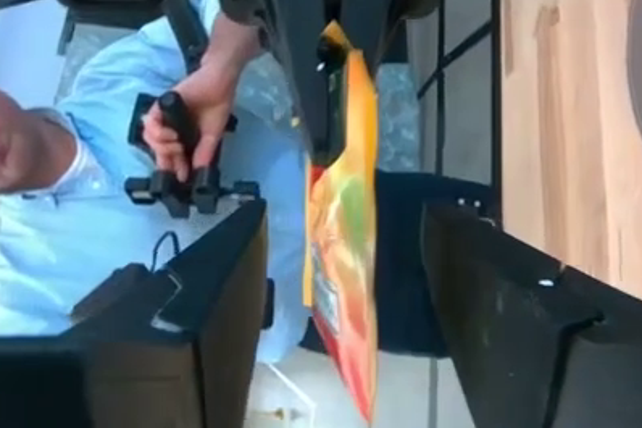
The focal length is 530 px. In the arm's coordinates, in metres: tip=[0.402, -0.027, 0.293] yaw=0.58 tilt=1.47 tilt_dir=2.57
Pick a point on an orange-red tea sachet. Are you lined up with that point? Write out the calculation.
Orange-red tea sachet: at (341, 231)
Where the gripper would land if it went straight down: (356, 231)
Offset right in the image ≈ 0.004 m
Offset up in the image ≈ -0.004 m
Image right, in the arm's axes = (cos(yaw), sin(yaw)) = (cos(0.58), sin(0.58)) = (0.836, 0.548)
Image up, in the arm's axes = (-sin(yaw), cos(yaw)) = (-0.548, 0.836)
Move = offset right · image right + offset up · image up = 0.004 · (0.836, 0.548) + (-0.004) · (-0.548, 0.836) = (0.006, -0.001) m
Target = tip + move = (0.402, -0.027) + (0.006, -0.001) = (0.408, -0.028) m
Distance to move = √(0.006² + (-0.001)²) = 0.006 m
Lined up (within 0.02 m)? 0.006 < 0.02, so yes
